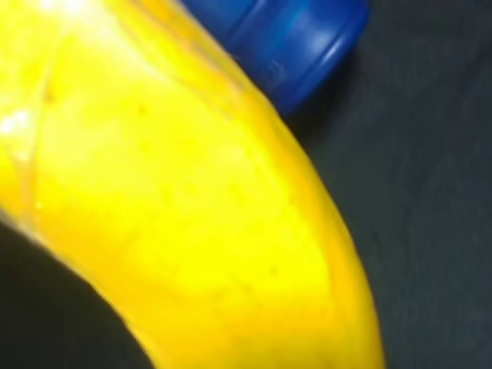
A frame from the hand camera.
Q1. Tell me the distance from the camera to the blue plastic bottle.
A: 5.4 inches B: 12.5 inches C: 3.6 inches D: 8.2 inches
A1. D: 8.2 inches

